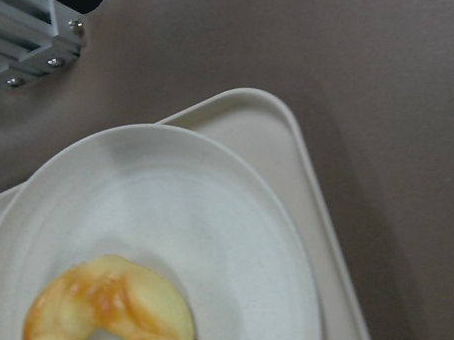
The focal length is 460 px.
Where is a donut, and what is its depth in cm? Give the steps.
Location: (109, 308)
Endpoints: (32, 304), (186, 304)
Size in pixels = 186 - 32 = 154 px
Physical size ~ 7.6 cm
Distance from the camera = focal length * physical size / size in pixels = 460 * 7.6 / 154 = 22.7 cm
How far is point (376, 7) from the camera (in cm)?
24.7
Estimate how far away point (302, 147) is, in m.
0.235
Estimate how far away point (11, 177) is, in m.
0.300
